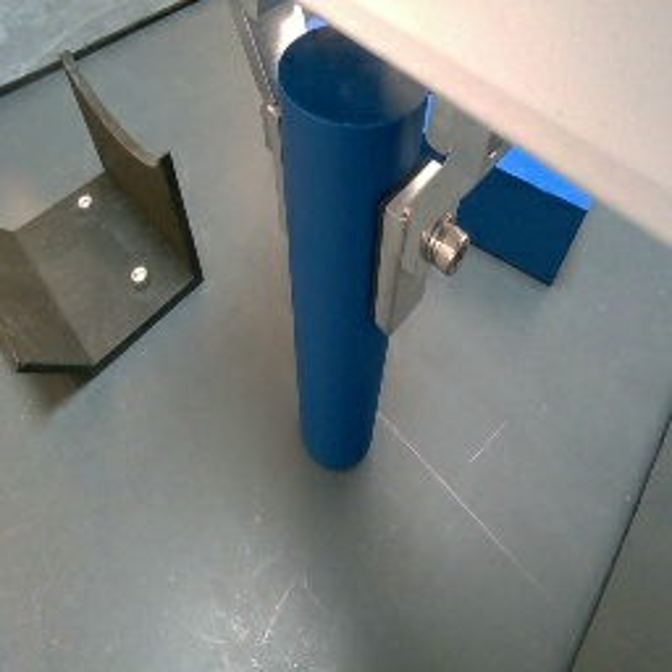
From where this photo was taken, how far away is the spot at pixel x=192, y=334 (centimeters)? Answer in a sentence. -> The distance between the lens and the spot at pixel x=192, y=334 is 25.0 cm.
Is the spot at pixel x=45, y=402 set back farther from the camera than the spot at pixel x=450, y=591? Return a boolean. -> true
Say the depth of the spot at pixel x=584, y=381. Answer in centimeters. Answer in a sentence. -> In this image, the depth of the spot at pixel x=584, y=381 is roughly 23.6 cm.
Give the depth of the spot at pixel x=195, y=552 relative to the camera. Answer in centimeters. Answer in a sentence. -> The depth of the spot at pixel x=195, y=552 is 19.4 cm.
